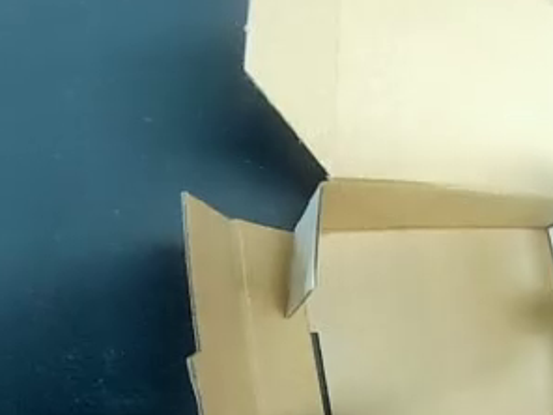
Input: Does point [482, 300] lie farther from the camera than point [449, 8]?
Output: Yes
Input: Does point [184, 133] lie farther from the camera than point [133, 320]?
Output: Yes
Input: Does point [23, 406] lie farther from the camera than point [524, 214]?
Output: No
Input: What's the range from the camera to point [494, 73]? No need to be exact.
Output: Approximately 16 centimeters.
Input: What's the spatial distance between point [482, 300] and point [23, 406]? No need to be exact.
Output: Approximately 25 centimeters.
